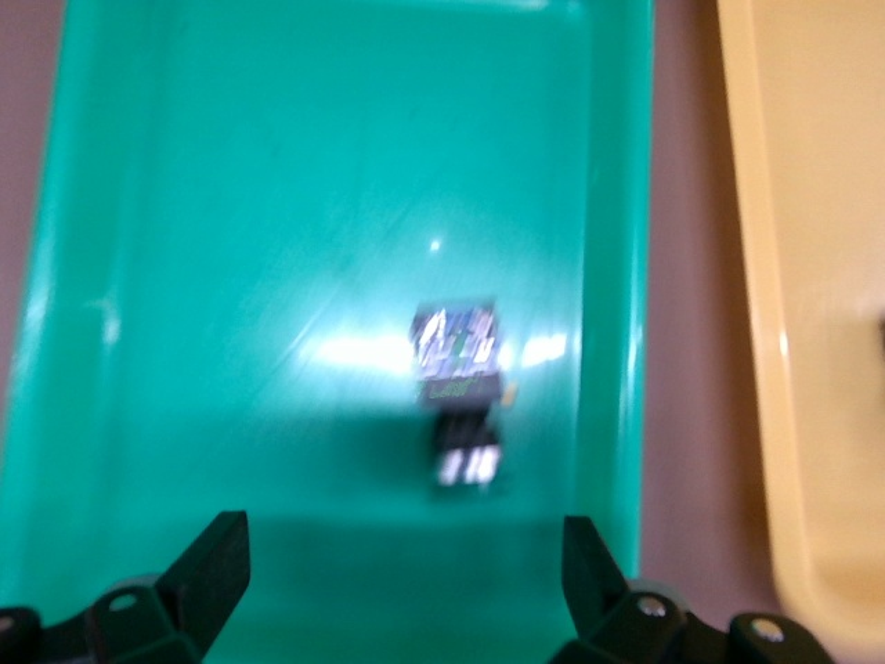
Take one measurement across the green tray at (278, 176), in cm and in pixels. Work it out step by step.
Actual span ≈ 24.8 cm
Edge pixels: (22, 321), (641, 336)
Apparent span = √((641 − 22)² + (336 − 321)²) = 619 px
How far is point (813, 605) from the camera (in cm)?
21.3
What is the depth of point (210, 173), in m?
0.245
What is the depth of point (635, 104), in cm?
23.7
